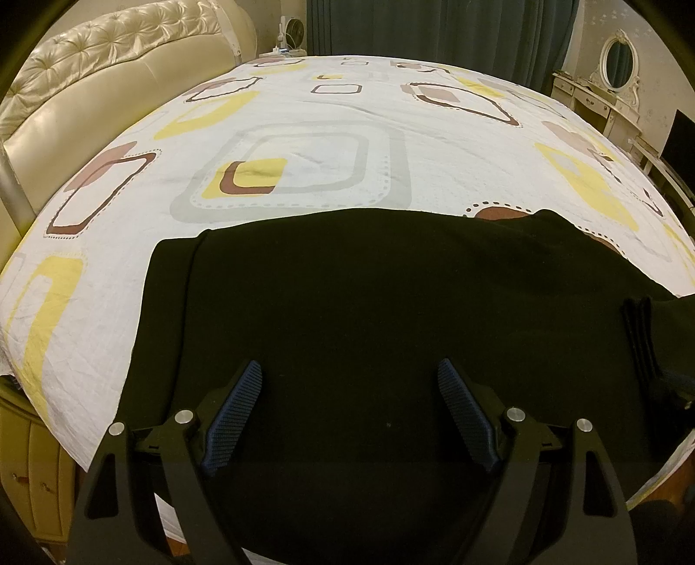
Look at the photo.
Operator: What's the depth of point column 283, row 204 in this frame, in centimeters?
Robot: 21.2 centimeters
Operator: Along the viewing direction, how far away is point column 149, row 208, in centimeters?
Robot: 22.4 centimeters
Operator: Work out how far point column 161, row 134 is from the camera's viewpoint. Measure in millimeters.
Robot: 384 millimeters
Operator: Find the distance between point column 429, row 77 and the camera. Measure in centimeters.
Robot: 60.6 centimeters
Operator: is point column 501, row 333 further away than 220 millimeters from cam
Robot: No
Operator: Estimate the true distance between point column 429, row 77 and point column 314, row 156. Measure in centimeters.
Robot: 69.2 centimeters
